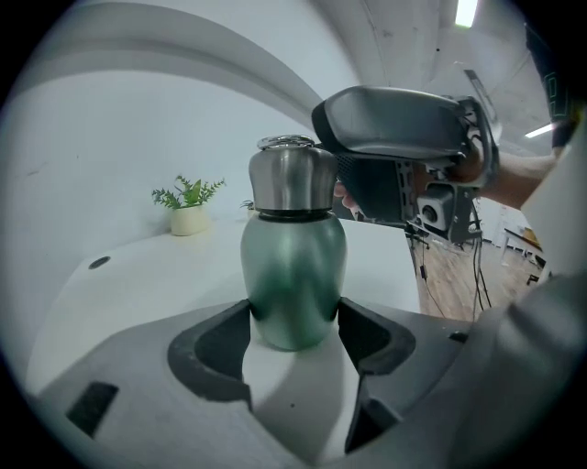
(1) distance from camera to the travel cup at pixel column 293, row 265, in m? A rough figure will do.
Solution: Approximately 0.06 m.
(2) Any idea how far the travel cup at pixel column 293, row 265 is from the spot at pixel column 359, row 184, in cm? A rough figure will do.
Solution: About 9 cm, straight-line.
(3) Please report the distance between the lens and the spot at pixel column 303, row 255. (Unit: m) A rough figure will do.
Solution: Maybe 0.06 m.
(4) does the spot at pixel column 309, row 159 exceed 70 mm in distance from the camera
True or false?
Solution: false
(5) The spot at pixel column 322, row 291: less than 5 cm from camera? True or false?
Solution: false
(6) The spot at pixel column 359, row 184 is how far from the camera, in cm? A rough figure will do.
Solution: The depth is 11 cm.
